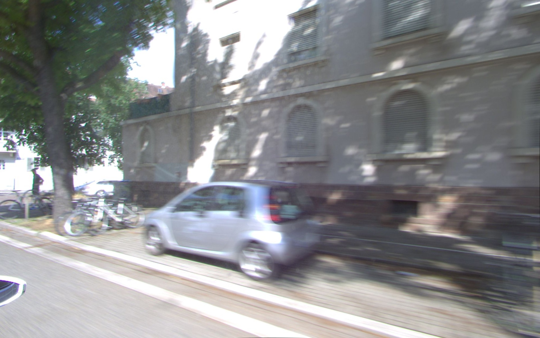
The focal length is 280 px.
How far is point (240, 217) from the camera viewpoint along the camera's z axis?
14.1 ft

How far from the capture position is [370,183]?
781cm

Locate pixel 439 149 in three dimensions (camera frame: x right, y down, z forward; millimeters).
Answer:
(4246, -594, 6923)

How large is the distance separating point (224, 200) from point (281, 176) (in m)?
3.33

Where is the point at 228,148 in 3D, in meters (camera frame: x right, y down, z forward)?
(-1.63, -0.98, 10.77)

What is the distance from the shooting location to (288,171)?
364 inches

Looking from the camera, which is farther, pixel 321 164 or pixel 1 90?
pixel 1 90

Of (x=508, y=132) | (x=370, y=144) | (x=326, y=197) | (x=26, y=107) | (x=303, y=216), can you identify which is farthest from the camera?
(x=26, y=107)

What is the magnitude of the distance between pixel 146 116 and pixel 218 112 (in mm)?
4656

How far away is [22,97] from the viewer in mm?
9961

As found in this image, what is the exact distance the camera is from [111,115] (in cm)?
2215

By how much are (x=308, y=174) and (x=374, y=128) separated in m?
2.37

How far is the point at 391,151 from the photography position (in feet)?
25.0

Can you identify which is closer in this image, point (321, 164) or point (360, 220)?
point (360, 220)

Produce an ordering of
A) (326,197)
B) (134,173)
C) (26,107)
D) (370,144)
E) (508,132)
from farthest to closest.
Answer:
(134,173) > (26,107) > (326,197) > (370,144) > (508,132)

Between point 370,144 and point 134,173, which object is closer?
point 370,144

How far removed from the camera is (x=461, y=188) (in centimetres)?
662

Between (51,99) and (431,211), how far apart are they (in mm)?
11193

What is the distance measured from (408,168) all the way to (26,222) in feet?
38.3

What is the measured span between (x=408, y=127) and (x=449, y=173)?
1.51 metres

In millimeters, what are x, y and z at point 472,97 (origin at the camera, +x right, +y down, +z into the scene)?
(4815, -1765, 6592)

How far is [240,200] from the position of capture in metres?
5.04

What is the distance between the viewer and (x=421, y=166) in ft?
23.5
